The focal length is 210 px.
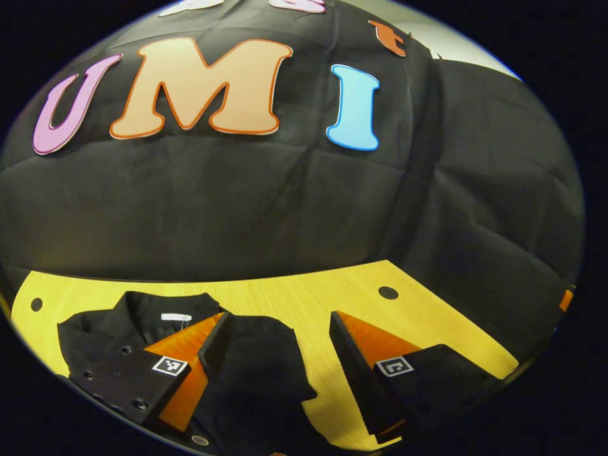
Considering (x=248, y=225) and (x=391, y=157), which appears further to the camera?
(x=391, y=157)

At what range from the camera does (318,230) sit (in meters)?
0.500

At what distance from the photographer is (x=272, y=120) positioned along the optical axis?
13.31 inches

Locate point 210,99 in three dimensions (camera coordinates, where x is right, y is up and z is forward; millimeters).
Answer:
(-162, 268, 264)

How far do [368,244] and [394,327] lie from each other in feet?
1.058

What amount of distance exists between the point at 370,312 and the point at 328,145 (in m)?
0.427

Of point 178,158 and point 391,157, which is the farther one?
point 391,157

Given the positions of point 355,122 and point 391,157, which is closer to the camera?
point 355,122

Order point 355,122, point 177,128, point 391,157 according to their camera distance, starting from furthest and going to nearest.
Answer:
point 391,157 > point 355,122 > point 177,128

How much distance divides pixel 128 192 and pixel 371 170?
0.569 m

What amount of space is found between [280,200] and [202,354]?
0.368 metres

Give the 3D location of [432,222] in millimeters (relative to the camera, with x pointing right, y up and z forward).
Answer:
(438, 22, 583)

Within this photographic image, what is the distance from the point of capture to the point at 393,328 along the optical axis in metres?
0.332

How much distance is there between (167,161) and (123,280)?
32.4 centimetres

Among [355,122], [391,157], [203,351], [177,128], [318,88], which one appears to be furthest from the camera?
[391,157]

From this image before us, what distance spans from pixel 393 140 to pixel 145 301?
2.438 feet

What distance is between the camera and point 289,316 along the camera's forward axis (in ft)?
1.137

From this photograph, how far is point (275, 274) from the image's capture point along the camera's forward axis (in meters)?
0.492

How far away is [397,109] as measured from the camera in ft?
1.531

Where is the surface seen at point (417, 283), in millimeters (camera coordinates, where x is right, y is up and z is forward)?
(343, -185, 514)

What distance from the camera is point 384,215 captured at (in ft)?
1.931

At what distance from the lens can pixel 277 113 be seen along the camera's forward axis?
13.19 inches

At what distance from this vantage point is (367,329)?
4.28 inches
